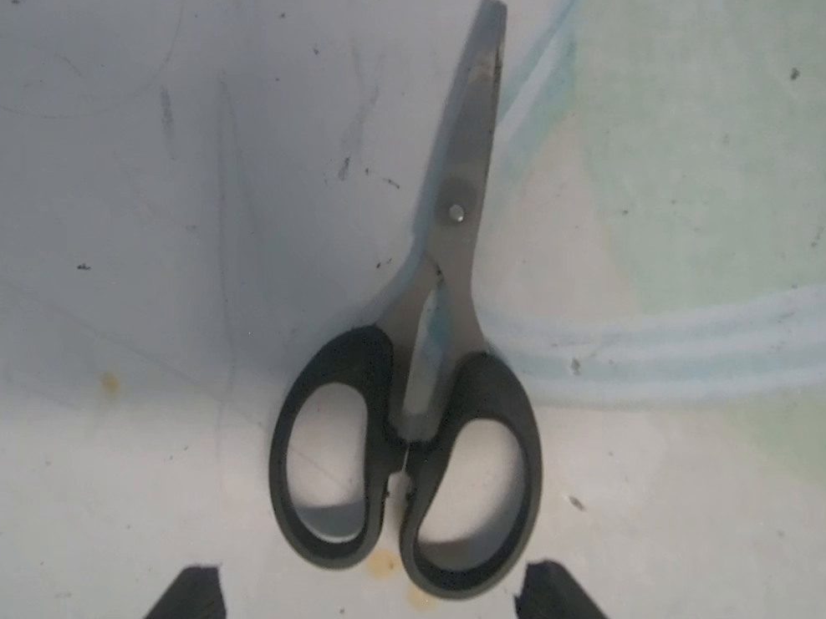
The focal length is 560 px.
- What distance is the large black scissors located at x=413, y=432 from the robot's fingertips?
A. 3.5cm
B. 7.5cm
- A. 3.5cm
